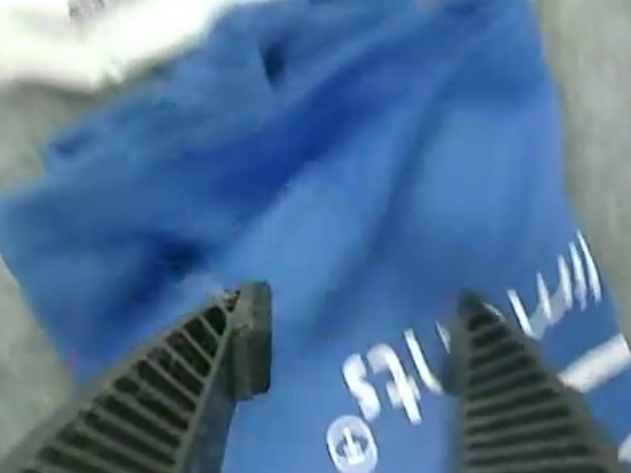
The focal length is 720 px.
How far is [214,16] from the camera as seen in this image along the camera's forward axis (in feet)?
0.632

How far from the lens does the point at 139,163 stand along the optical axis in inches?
6.94

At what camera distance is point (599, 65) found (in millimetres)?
204

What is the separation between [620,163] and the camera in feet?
0.692

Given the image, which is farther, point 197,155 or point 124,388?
point 197,155

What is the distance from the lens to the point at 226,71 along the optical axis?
0.180 m

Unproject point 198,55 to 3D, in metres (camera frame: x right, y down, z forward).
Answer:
(-0.031, -0.048, 0.188)

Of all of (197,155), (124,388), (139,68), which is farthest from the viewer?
(139,68)

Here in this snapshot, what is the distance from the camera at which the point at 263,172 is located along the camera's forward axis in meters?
0.183

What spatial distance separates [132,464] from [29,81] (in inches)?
5.59

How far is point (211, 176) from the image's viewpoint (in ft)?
0.593

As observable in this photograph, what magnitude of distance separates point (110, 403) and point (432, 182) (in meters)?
0.106

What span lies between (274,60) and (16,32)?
0.066 metres

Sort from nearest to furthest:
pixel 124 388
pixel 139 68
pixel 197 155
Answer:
pixel 124 388 < pixel 197 155 < pixel 139 68

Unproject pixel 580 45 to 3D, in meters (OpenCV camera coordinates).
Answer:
(0.075, -0.054, 0.203)

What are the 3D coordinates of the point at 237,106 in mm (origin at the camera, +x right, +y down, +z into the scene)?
(-19, -32, 177)

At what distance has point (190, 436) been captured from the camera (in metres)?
0.095

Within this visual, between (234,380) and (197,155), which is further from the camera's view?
(197,155)

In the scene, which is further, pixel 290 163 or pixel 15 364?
pixel 15 364

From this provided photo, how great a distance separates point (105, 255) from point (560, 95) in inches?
5.25

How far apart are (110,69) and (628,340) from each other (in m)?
0.172

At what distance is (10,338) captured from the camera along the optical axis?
21.7 cm

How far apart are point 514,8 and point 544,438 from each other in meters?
0.120
